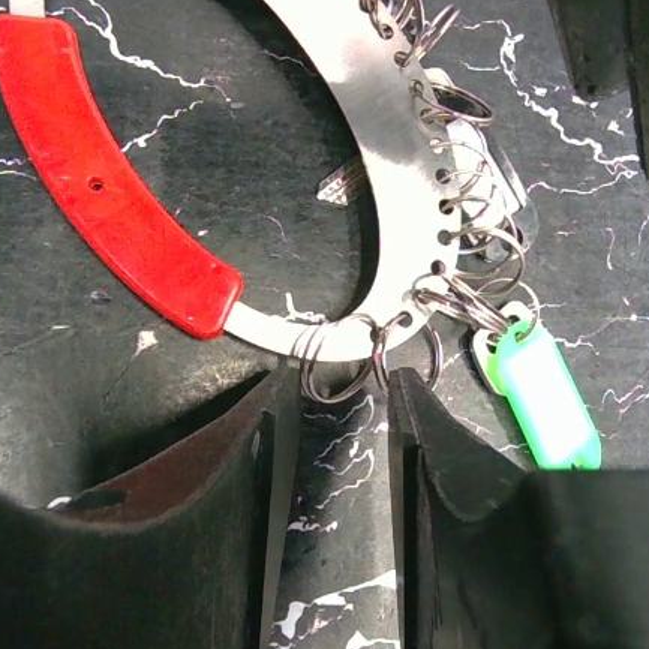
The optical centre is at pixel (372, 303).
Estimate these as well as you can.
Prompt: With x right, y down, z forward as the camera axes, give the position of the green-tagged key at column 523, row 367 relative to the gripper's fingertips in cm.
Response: (4.8, 0.0, 2.3)

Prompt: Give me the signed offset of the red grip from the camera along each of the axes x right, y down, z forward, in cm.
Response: (-4.4, -0.7, 14.0)

